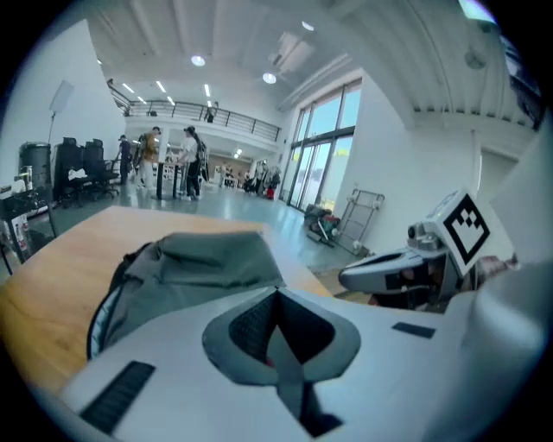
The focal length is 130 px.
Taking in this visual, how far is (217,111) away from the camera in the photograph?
4.408 meters

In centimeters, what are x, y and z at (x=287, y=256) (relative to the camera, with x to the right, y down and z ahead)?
(5.2, 14.5, 52.8)

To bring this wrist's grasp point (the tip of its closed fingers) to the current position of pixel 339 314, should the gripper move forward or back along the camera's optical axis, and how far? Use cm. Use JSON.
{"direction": "back", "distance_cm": 5.1}

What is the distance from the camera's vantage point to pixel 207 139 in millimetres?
5012

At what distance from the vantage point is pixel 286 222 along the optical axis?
2.979 meters

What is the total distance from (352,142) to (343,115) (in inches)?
60.63

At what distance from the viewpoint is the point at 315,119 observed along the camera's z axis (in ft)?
13.320

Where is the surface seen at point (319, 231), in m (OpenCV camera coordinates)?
(0.898, 0.198, 2.546)

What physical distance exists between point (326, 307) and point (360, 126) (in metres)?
3.495

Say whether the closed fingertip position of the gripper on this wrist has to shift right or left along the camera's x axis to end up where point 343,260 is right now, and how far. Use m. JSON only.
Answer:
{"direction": "right", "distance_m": 1.026}

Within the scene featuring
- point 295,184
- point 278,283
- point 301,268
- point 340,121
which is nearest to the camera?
point 278,283

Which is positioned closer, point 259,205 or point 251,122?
point 259,205

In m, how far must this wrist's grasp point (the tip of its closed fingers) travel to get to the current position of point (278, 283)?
0.171

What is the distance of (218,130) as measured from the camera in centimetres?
472.5

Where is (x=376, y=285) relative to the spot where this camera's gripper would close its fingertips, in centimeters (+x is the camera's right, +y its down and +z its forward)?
(10.5, 1.7, 0.5)

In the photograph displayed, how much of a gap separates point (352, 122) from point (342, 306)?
430.8cm

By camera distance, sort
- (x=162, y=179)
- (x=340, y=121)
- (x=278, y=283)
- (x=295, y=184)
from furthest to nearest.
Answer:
1. (x=295, y=184)
2. (x=340, y=121)
3. (x=162, y=179)
4. (x=278, y=283)

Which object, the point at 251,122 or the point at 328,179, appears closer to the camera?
the point at 328,179

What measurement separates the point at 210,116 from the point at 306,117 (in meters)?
4.139

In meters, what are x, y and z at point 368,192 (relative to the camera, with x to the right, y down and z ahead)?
(1.674, -0.538, 2.001)

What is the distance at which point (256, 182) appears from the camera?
5.917 meters

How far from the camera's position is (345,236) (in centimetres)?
227.9

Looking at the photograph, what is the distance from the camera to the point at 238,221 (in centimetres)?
77.7

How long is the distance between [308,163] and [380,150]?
270.3cm

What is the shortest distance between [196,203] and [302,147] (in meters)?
4.262

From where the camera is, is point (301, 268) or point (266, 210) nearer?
point (301, 268)

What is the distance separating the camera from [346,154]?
295.1 cm
